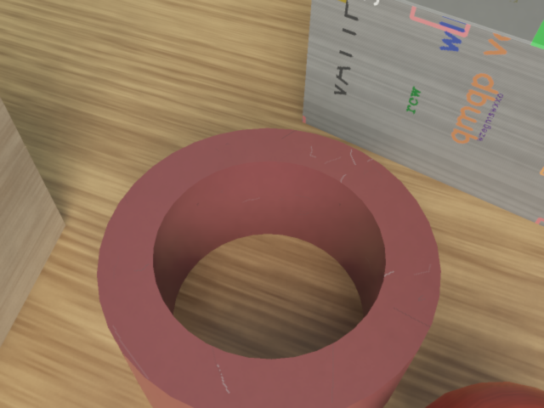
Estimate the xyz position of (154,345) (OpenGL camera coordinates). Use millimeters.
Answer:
(-34, -41, -153)

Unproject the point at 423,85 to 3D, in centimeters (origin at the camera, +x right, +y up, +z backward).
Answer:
(6.3, 5.0, -22.2)

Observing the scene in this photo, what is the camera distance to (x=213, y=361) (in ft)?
0.494

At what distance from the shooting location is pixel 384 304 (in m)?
0.162

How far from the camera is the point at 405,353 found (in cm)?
15.3

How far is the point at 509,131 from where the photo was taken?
21.5cm

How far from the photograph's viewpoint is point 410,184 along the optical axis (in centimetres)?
25.4

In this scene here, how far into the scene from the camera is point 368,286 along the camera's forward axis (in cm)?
20.1

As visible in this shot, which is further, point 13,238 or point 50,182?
point 50,182

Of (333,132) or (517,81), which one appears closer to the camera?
(517,81)

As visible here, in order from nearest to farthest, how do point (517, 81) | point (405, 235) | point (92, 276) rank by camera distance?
1. point (405, 235)
2. point (517, 81)
3. point (92, 276)

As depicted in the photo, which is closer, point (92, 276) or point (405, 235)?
point (405, 235)

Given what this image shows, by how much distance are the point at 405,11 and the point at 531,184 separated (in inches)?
3.60

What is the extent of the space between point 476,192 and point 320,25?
10.5 centimetres

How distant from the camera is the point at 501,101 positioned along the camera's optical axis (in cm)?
20.7

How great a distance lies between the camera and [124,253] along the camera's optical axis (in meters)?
0.172

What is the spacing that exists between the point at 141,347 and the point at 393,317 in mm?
75

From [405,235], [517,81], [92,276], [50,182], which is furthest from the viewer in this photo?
[50,182]

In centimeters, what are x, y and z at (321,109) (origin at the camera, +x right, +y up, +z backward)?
(2.5, 4.7, -26.4)

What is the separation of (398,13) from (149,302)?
5.59 inches

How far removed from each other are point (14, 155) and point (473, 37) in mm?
173

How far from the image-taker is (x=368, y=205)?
18.5 centimetres

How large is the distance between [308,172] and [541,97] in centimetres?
9.1
